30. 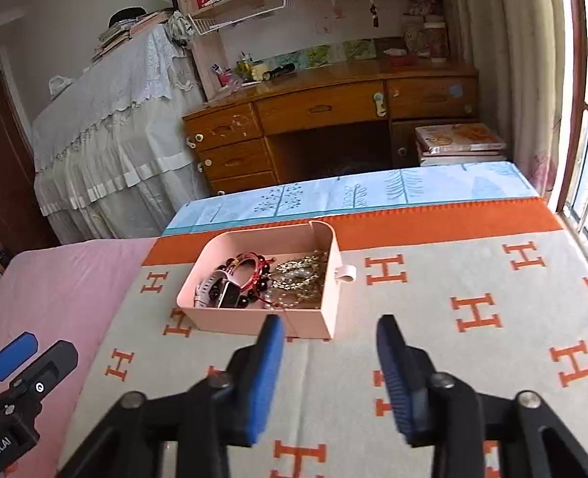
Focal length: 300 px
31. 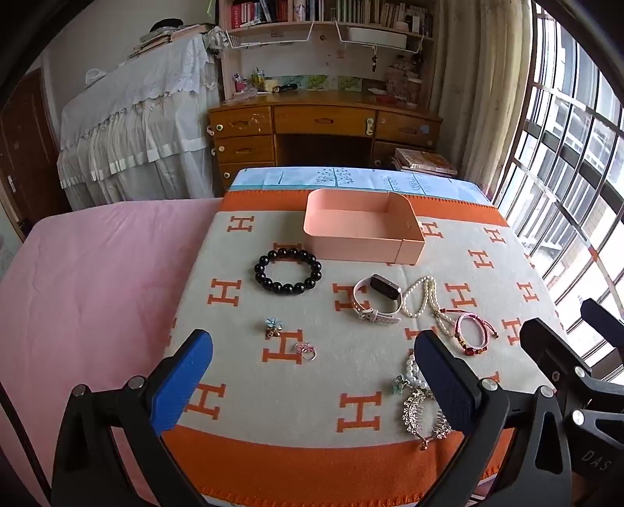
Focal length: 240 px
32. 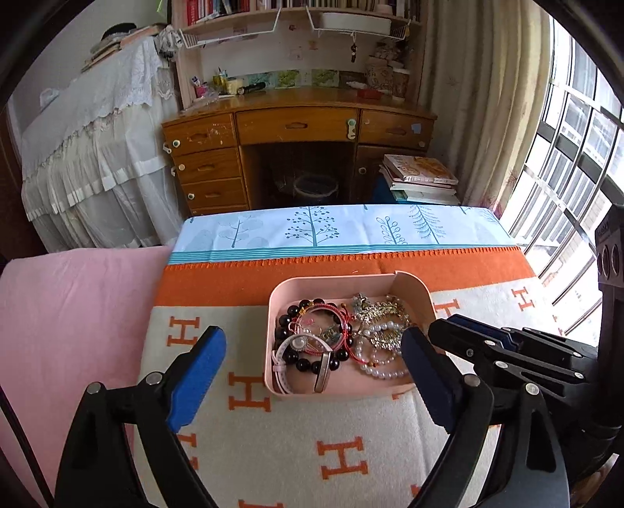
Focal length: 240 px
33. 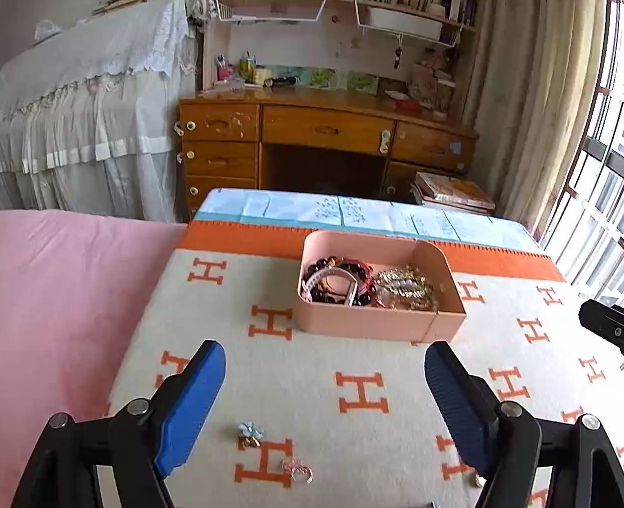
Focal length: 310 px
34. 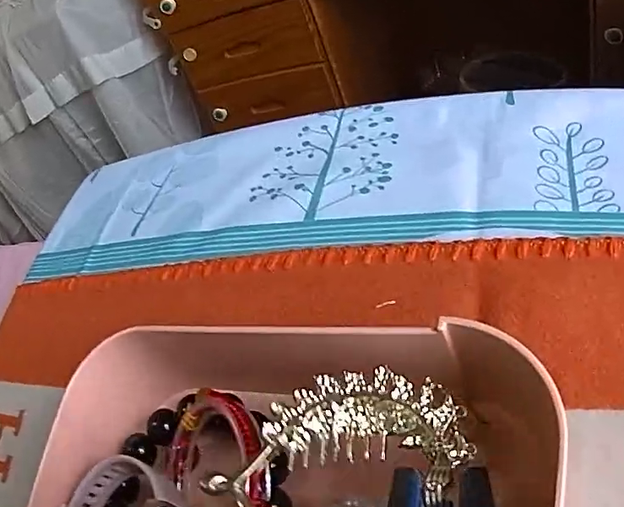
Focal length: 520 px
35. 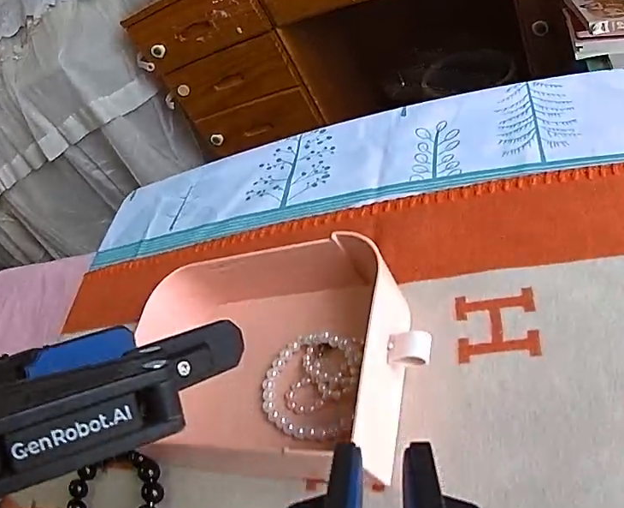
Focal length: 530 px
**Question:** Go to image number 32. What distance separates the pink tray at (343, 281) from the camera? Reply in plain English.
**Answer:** The z-distance from the camera to the pink tray at (343, 281) is 0.271 m.

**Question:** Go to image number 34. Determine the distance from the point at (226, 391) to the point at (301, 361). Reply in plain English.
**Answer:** The point at (226, 391) and the point at (301, 361) sit about 0.047 m from each other.

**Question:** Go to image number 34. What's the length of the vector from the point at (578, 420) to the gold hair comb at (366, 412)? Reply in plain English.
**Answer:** The Euclidean distance from the point at (578, 420) to the gold hair comb at (366, 412) measures 0.073 m.

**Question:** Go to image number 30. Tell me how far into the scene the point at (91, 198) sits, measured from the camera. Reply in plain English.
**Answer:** The distance between the lens and the point at (91, 198) is 1.402 m.

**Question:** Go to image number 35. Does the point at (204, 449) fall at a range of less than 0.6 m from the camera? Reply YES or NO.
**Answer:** YES

